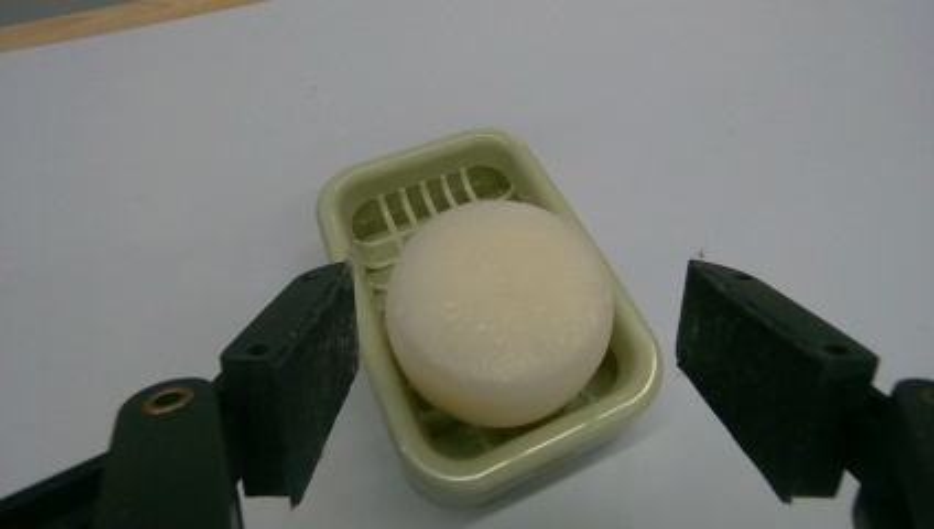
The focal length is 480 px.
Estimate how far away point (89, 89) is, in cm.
25.0
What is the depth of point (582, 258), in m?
0.140
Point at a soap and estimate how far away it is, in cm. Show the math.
Location: (498, 309)
Endpoints: (452, 204), (548, 412)
Span in the image = √((548 − 452)² + (412 − 204)²) = 229 px
Actual span ≈ 6.8 cm
Depth = focal length × actual span / span in the image = 480 × 6.8 / 229 = 14.3 cm
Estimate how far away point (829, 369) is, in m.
0.065
